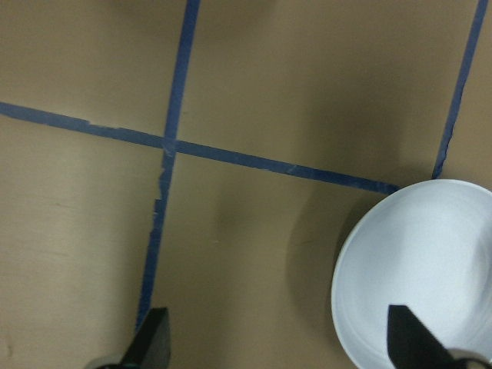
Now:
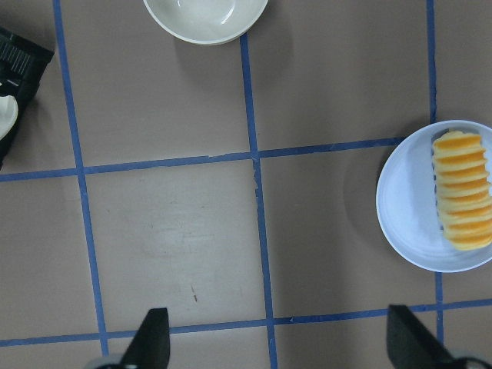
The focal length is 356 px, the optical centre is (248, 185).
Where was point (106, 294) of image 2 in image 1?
out of view
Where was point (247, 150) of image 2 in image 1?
[160, 133]
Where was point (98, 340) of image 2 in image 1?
out of view
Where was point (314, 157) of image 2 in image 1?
[261, 177]
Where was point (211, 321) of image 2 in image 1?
out of view
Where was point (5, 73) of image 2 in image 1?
out of view
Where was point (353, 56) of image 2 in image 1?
[360, 44]
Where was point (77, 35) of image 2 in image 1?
out of view
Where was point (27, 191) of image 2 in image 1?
out of view
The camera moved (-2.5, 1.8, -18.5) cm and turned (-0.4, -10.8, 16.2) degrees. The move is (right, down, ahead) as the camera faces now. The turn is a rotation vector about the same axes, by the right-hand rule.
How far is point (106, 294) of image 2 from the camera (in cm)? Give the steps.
Same point in image 1: out of view, so can't triangulate
Estimated depth ≈ 50.6 cm
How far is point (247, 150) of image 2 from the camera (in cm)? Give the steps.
Same point in image 1: (160, 133)
Lens distortion: small
With the camera's turn undone = (160, 133) rotated by (0.4, 10.8, -16.2) degrees = (217, 149)
Shift in x = 217 - 247 = -30 px
Pixels from centre = 217 - 248 = -31 px
Depth = (focal length × move right - pixels from centre × move ahead) / shift = (356 × (-2.5) - (-31) × (-18.5)) / (-30) = (-890 - 573.5) / (-30) = -1463.5 / (-30) = 48.8 cm
